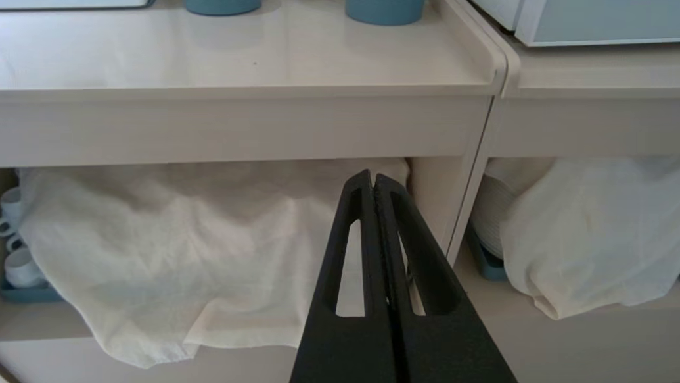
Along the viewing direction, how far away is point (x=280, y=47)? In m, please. Roughly 0.544 metres.
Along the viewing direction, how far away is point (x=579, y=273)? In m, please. Roughly 0.826 metres.
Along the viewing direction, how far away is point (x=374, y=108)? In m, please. Roughly 0.496 metres.
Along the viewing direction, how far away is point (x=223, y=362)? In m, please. Roughly 0.848 metres.
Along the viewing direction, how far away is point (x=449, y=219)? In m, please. Roughly 0.642 metres.
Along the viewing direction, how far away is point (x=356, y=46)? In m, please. Roughly 0.555 metres.
